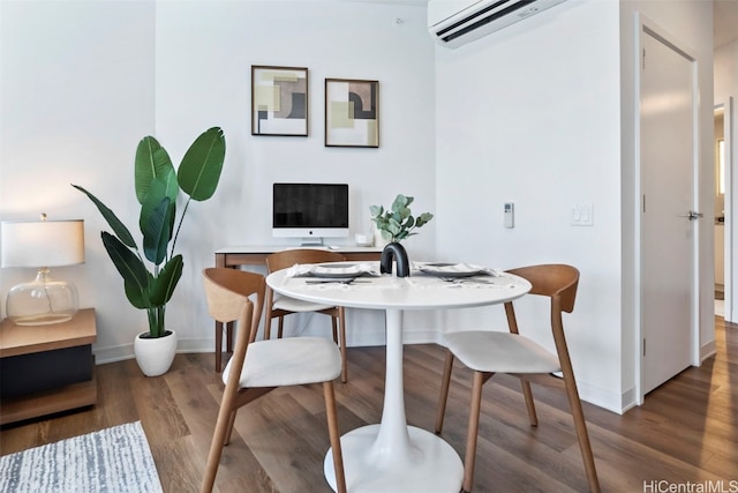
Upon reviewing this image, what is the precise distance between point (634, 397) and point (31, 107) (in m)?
4.02

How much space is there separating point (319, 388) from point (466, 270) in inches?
49.1

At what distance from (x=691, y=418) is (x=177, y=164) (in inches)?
138

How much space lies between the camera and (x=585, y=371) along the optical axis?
2.17 meters

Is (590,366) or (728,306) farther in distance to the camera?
(728,306)

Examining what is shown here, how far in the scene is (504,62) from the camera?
2602 mm

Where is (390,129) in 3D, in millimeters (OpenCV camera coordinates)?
(173, -944, 3184)

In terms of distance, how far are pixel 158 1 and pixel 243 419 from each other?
9.65 ft

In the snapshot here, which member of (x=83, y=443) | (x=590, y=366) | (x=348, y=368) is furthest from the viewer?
(x=348, y=368)

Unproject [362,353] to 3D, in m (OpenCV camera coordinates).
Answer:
(-0.05, 0.81, 2.98)

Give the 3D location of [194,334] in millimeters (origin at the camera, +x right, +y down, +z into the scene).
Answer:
(-1335, 670, 3000)

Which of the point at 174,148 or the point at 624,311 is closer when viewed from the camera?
the point at 624,311

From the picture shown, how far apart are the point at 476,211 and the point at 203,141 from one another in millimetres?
1946

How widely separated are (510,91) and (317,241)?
1.73 m

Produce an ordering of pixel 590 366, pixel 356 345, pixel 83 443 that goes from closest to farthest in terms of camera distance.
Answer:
1. pixel 83 443
2. pixel 590 366
3. pixel 356 345

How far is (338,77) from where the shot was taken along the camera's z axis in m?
3.11

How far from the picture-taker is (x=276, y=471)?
1.55 metres

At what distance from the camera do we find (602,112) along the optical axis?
206cm

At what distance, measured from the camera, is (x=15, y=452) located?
1691 mm

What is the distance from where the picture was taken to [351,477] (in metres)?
1.44

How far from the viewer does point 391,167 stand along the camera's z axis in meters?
3.19

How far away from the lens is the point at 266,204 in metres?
3.06

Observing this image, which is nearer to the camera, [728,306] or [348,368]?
[348,368]
